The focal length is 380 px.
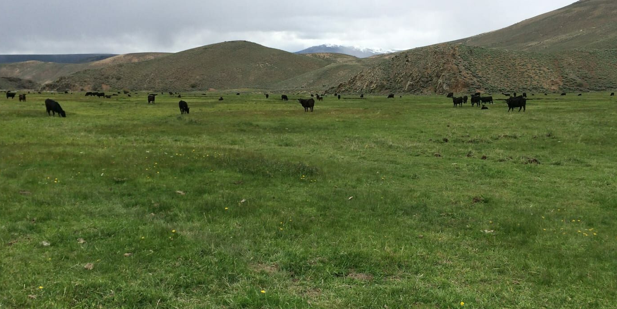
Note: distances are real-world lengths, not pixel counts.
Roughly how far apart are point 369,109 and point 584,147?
27.8 meters

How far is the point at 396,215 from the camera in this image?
11213mm

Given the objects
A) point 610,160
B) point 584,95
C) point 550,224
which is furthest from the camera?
point 584,95

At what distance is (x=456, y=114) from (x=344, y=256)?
37.6m

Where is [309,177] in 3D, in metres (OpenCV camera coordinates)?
(0.01, 0.93, 15.52)

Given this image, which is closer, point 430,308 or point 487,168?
point 430,308

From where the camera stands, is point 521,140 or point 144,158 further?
point 521,140

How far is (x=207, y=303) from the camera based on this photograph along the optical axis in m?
6.06

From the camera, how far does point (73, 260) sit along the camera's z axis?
24.0 feet

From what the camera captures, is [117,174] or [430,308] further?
[117,174]

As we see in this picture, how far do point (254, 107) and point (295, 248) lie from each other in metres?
43.6

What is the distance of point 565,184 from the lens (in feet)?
50.1

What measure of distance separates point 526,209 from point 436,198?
260 cm

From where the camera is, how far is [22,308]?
5604mm

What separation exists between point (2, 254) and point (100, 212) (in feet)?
9.52

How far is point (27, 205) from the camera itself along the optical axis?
10.3 m

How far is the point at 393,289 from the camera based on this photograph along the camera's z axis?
6.84m

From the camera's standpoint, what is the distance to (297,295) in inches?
255

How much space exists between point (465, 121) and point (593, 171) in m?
18.1

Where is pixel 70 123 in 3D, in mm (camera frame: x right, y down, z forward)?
(-19462, -2526, 30348)

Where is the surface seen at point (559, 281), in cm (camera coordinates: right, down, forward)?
(473, 240, 734)

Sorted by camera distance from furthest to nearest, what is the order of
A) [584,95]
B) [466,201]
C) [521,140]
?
1. [584,95]
2. [521,140]
3. [466,201]

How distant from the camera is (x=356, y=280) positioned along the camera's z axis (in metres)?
7.22
